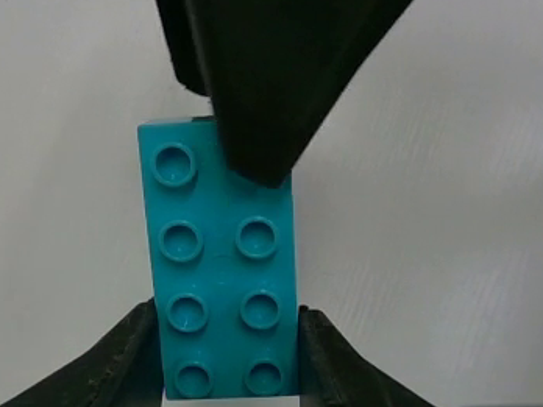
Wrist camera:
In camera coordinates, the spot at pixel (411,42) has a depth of 44cm.
